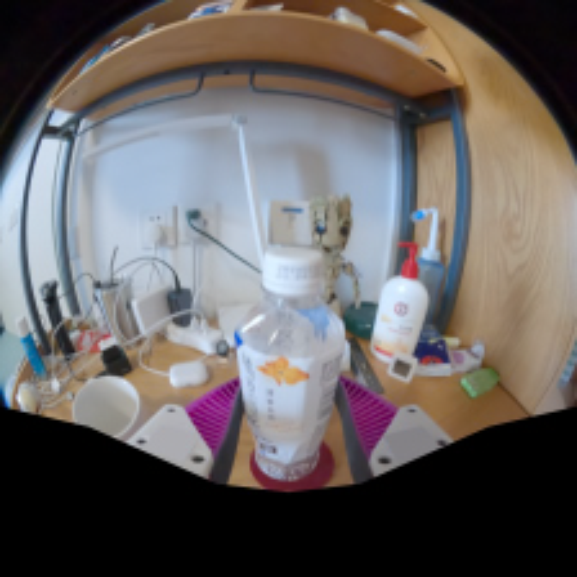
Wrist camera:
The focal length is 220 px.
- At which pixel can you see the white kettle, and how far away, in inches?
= not in this picture
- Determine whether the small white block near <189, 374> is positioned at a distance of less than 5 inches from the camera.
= no
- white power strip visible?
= yes
